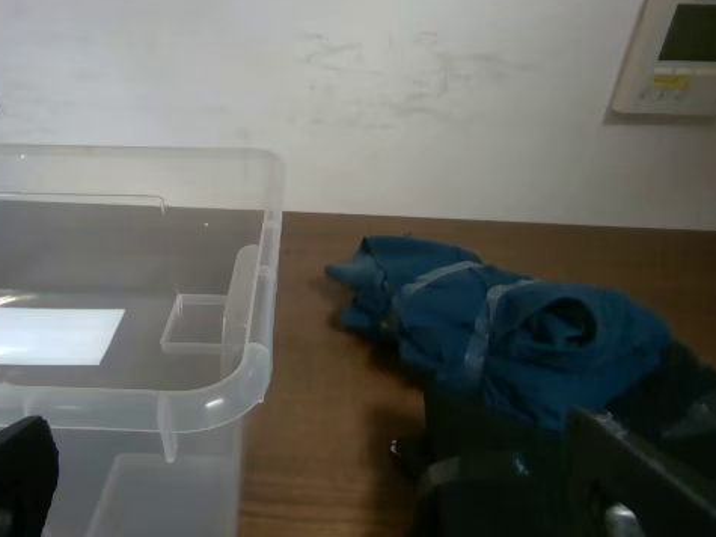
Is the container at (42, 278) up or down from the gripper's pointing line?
down
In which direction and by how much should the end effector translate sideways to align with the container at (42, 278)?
left: 22.2 cm
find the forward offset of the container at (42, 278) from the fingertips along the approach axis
approx. 31.7 cm
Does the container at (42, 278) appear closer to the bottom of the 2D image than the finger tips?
no
